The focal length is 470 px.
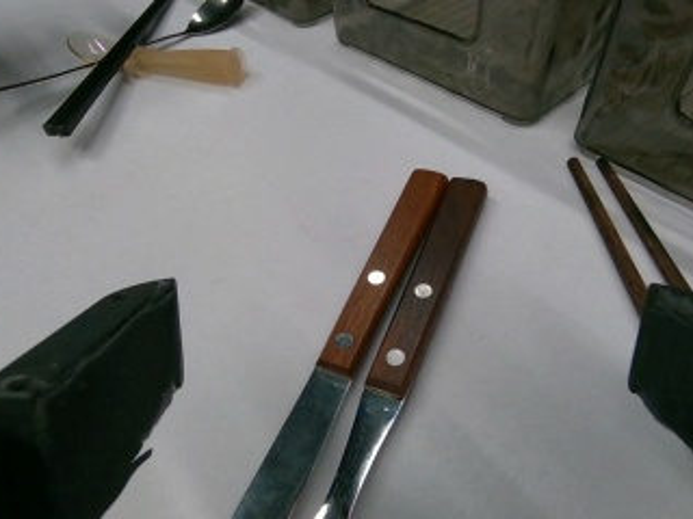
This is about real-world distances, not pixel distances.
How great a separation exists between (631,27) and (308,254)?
0.469 feet

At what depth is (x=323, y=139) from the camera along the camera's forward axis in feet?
0.776

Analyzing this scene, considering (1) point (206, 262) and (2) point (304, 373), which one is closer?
(2) point (304, 373)

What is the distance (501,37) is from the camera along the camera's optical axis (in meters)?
0.205

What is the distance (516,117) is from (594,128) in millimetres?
39

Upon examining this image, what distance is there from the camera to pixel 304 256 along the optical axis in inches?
7.39

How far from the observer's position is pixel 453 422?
0.456 ft

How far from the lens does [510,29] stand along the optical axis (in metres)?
0.199

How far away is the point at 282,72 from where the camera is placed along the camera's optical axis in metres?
0.287

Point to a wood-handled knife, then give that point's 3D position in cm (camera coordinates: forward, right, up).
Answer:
(382, 277), at (16.5, 1.3, -0.6)

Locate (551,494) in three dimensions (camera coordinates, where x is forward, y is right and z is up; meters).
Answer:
(0.123, 0.054, -0.063)

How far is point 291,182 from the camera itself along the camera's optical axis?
8.59 inches

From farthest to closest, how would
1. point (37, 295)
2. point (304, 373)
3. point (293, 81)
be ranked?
point (293, 81), point (37, 295), point (304, 373)

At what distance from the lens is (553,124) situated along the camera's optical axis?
0.222m

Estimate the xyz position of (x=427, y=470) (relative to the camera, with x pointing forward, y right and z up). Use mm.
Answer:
(131, 23, -59)

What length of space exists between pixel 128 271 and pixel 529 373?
157mm

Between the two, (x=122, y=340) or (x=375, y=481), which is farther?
(x=375, y=481)

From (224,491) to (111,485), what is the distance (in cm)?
7.6
